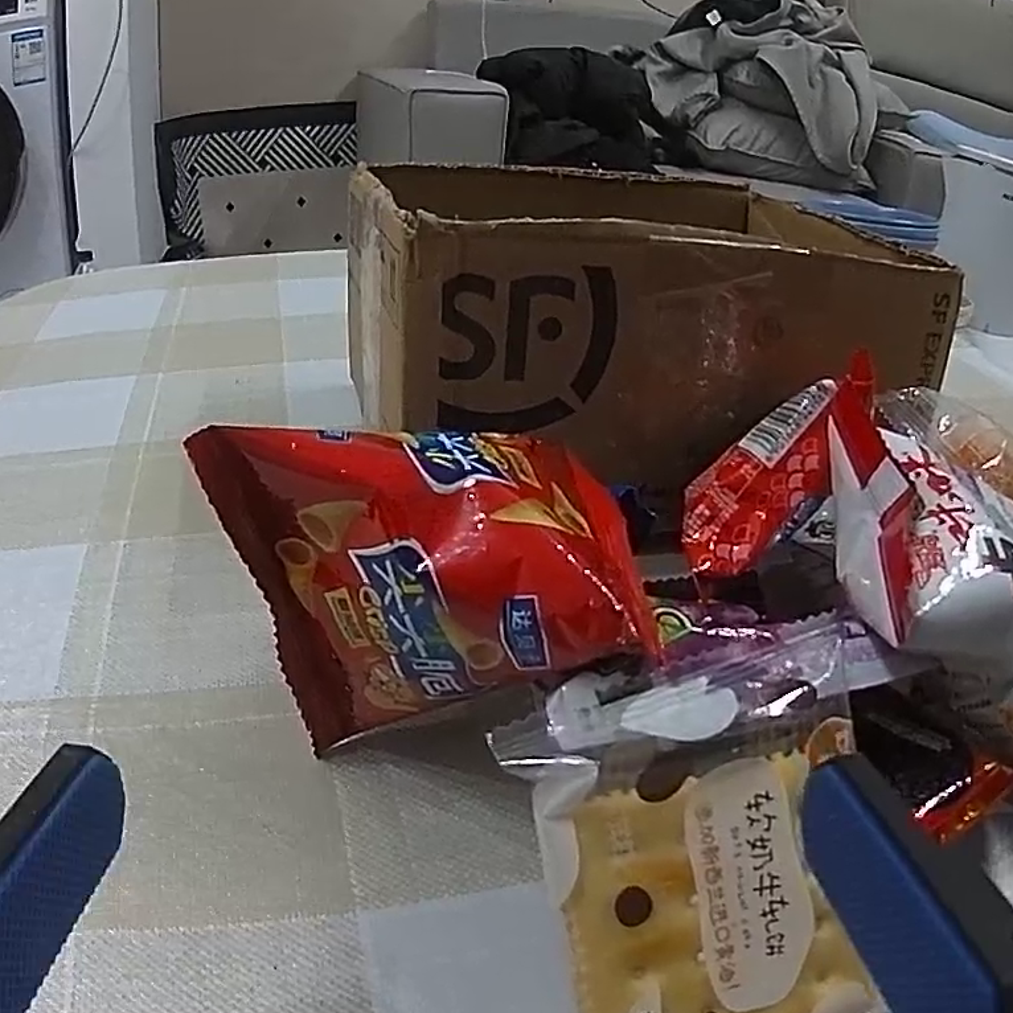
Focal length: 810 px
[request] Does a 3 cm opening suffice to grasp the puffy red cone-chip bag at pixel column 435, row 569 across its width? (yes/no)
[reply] no
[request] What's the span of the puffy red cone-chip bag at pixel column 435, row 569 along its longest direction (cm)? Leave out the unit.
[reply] 8.3
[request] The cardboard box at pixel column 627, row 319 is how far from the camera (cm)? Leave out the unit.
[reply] 23.9
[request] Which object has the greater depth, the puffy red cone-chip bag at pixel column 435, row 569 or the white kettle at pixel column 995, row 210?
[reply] white kettle
